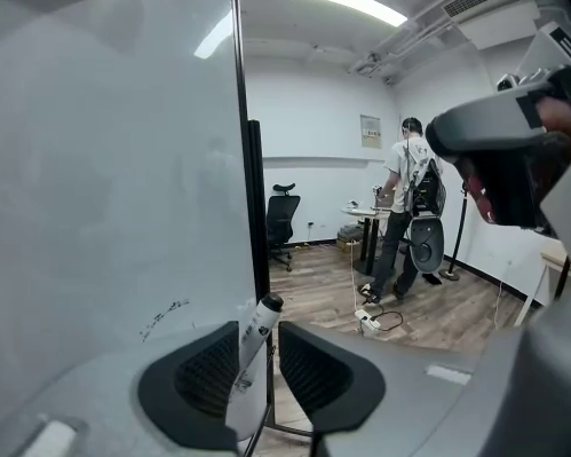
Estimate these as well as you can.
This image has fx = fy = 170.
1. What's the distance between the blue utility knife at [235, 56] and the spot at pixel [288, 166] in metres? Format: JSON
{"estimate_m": null}
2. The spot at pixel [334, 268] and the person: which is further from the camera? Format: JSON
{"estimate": "spot at pixel [334, 268]"}
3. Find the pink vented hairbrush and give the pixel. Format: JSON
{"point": null}
